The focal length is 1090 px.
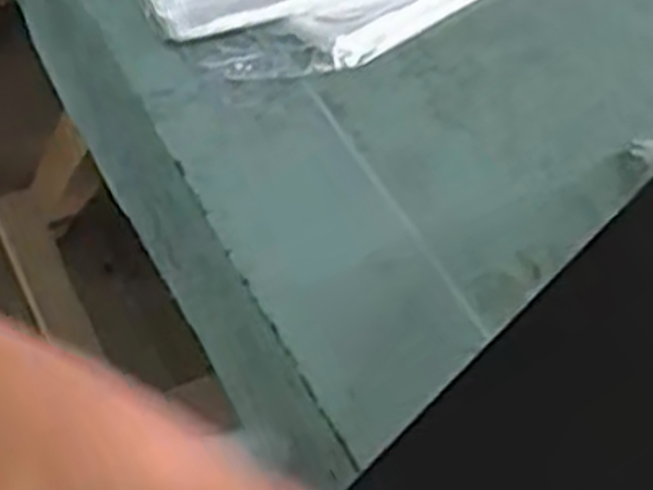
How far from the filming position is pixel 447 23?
476mm

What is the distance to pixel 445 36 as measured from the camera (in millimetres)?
473

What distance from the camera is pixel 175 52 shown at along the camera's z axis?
0.438m

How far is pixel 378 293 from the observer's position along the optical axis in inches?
15.51

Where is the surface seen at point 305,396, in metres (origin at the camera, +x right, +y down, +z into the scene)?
(-0.008, 0.050, 0.373)

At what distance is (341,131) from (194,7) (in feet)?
0.263

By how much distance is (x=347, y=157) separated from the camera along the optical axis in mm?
431

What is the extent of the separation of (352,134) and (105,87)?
111 millimetres

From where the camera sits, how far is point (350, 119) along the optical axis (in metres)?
0.441

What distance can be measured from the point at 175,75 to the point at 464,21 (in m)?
0.132

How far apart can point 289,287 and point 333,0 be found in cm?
14.2

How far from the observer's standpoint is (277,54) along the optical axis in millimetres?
446

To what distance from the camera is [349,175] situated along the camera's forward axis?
1.399 feet

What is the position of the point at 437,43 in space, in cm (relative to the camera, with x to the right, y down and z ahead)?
(4.7, -8.6, 47.0)

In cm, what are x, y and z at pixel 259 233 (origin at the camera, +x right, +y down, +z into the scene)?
(-2.5, -0.4, 40.2)

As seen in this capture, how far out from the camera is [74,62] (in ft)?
1.602
